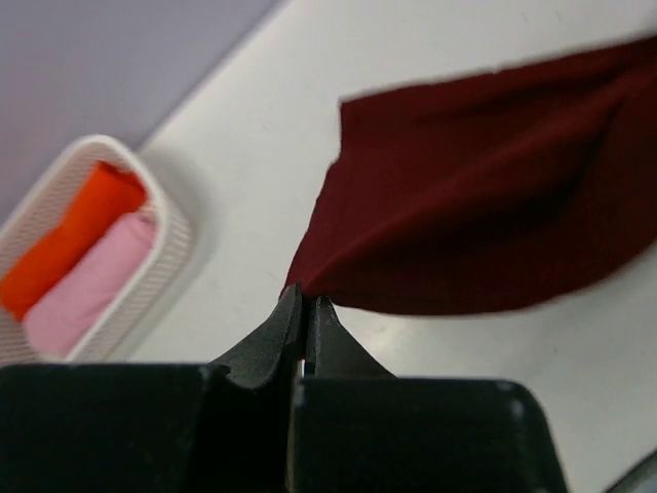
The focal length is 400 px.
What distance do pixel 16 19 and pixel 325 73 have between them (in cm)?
35.1

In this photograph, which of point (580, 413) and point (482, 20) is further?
point (482, 20)

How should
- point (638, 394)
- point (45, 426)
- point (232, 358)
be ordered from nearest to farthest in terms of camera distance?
point (45, 426) < point (232, 358) < point (638, 394)

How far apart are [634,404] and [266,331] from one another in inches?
16.55

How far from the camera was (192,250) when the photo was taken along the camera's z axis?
56.1 centimetres

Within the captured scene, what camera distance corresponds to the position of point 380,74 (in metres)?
0.52

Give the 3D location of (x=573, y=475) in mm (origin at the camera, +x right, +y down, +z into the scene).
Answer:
(230, 211, 371)

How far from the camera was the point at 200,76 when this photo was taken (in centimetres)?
61.2

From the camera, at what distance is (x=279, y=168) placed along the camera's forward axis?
54.2cm

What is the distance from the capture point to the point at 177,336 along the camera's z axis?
1.773 feet

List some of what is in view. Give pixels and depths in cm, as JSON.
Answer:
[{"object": "basket", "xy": [175, 247], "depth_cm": 51.8}]

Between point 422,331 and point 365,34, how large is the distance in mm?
398

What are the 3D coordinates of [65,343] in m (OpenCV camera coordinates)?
(-0.355, 0.128, 0.539)

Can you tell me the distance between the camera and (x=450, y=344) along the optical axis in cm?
42.9

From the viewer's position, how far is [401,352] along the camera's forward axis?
443mm

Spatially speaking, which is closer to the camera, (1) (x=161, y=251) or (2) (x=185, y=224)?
(1) (x=161, y=251)

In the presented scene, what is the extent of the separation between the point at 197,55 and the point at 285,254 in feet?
1.07

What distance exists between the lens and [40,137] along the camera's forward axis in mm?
527
